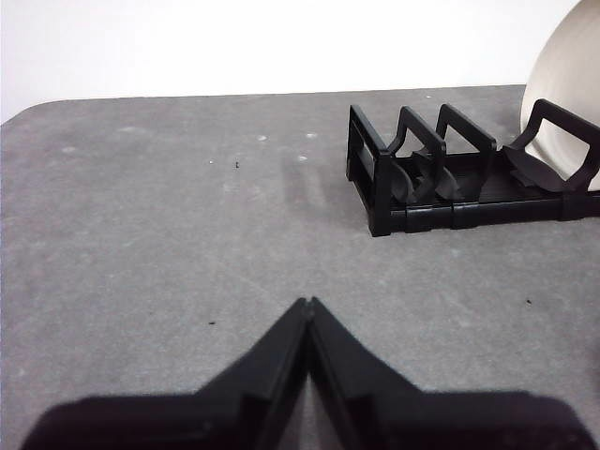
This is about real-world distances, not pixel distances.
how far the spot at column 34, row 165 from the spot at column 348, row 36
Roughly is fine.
In the real scene, the spot at column 34, row 165 and the spot at column 348, row 36 are separated by 484 mm, point to point.
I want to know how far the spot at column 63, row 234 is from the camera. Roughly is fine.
By my estimate, the spot at column 63, row 234 is 369 mm from the camera.
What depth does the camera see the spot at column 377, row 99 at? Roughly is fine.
Measured from the camera, the spot at column 377, row 99 is 681 mm away.
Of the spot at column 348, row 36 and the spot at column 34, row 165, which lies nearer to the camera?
From the camera's viewpoint, the closer of the spot at column 348, row 36 and the spot at column 34, row 165 is the spot at column 34, row 165.
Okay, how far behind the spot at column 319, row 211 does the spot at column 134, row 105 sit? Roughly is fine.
Measured from the camera, the spot at column 134, row 105 sits behind the spot at column 319, row 211 by 262 mm.
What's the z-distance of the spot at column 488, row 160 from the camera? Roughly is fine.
In camera coordinates, the spot at column 488, row 160 has a depth of 343 mm.
